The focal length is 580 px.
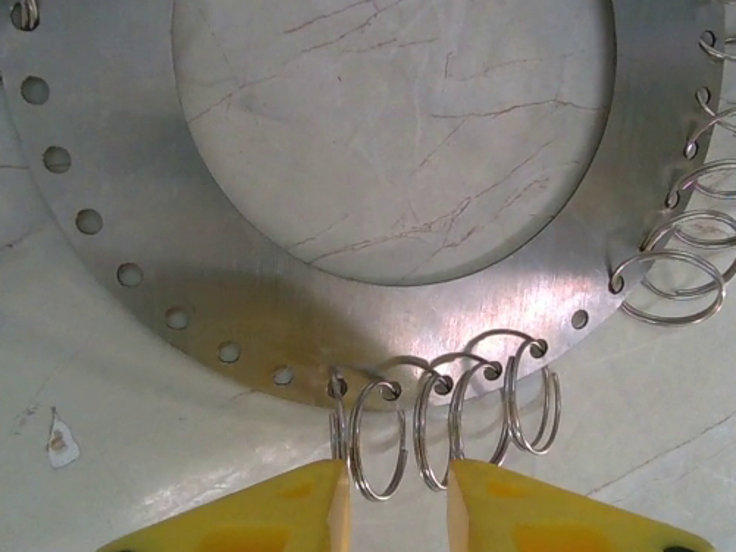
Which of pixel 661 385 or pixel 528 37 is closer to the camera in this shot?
pixel 528 37

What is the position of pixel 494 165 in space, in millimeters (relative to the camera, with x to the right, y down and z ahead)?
(26, -23, 119)

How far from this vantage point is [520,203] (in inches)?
4.78

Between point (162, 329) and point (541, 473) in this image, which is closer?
point (162, 329)

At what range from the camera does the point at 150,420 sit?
0.371 feet

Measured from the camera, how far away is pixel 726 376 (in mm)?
142

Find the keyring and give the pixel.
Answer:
(373,322)

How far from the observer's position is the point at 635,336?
133mm

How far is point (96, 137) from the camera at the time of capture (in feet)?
0.334

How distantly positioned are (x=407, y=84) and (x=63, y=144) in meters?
0.063

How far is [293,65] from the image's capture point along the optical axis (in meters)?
0.107

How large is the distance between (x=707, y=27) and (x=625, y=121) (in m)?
0.029

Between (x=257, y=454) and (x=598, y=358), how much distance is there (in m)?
0.079

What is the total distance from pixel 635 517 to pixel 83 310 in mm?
96

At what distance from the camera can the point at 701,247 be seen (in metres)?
0.133

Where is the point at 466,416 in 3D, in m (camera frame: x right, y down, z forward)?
(0.022, 0.031, 0.128)

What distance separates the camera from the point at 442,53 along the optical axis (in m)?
0.112
